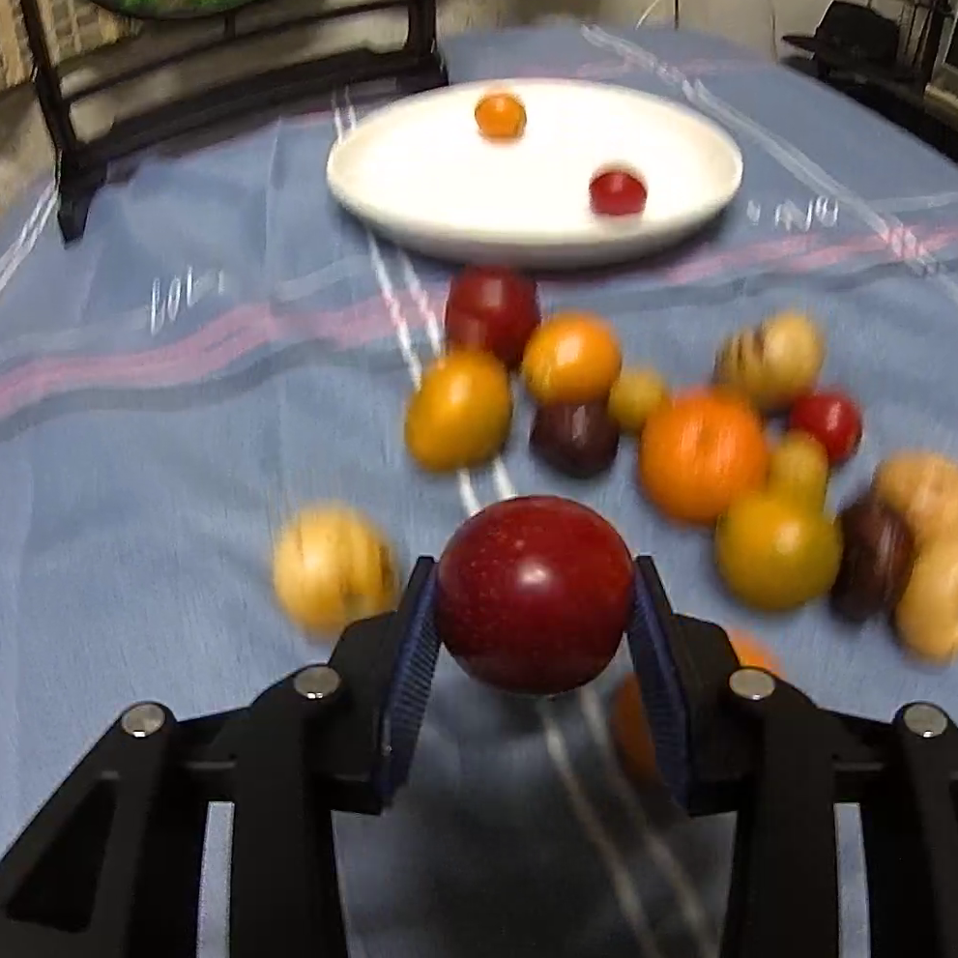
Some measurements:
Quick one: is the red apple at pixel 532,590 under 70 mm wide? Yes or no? yes
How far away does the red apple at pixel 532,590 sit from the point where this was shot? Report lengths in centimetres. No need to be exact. 9
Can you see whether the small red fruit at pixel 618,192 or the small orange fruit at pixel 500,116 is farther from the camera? small orange fruit
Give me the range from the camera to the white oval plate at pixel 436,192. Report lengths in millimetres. 345
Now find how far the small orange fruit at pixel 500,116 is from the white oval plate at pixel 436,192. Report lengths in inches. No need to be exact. 4
